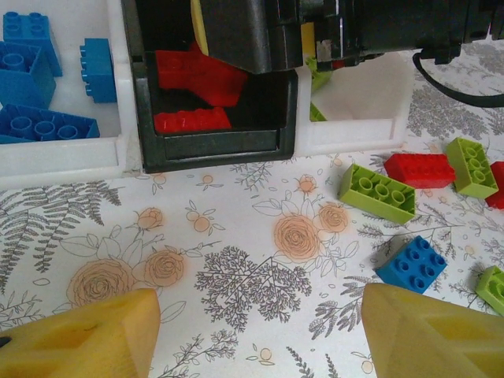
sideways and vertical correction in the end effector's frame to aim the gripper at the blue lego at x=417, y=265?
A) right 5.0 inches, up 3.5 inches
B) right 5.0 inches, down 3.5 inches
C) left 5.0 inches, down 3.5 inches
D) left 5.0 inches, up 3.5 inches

B

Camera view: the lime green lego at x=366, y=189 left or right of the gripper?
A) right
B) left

A

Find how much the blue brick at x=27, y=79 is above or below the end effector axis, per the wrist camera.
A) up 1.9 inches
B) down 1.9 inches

A

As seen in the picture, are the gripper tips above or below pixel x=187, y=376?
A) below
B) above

B

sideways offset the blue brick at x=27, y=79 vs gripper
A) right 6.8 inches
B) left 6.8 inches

B

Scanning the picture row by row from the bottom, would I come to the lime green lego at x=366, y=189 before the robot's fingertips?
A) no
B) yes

A

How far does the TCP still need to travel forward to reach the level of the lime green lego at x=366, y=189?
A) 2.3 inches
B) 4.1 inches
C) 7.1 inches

C

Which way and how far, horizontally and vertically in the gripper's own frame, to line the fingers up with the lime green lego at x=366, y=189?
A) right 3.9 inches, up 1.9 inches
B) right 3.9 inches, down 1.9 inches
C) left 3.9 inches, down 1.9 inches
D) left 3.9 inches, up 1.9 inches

B

